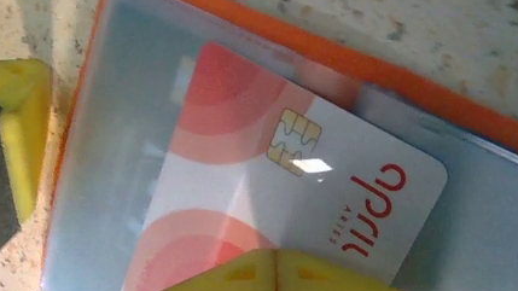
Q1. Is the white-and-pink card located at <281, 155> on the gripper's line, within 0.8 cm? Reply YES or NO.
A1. NO.

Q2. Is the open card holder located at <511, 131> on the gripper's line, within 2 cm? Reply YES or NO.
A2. NO.

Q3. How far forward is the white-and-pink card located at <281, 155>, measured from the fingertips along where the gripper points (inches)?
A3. 0.6 in ahead.

